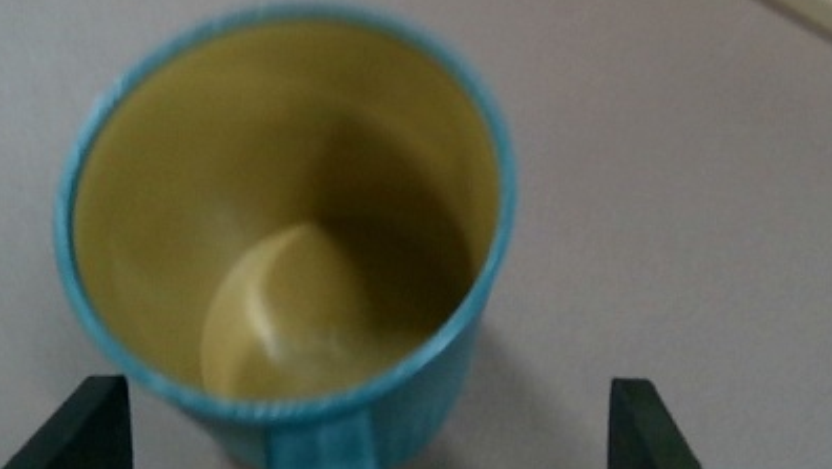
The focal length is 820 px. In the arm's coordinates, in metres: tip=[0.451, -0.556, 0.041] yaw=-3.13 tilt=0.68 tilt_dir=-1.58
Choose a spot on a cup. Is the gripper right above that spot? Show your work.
Cup: at (284, 202)
Going straight down, the gripper lands at: (370, 429)
Offset right in the picture ≈ -0.026 m
Offset up in the picture ≈ 0.067 m
Picture right, in the arm's axes = (cos(yaw), sin(yaw)) = (cos(-3.13), sin(-3.13)) = (-1.000, -0.012)
Picture up, in the arm's axes = (-sin(yaw), cos(yaw)) = (0.012, -1.000)
Move = offset right × picture right + offset up × picture up = -0.026 × (-1.000, -0.012) + 0.067 × (0.012, -1.000) = (0.027, -0.067) m
New position = tip + move = (0.451, -0.556) + (0.027, -0.067) = (0.478, -0.623) m
Distance to move = √(0.027² + (-0.067)²) = 0.072 m
Lined up (within 0.02 m)? 0.072 ≥ 0.02, so no
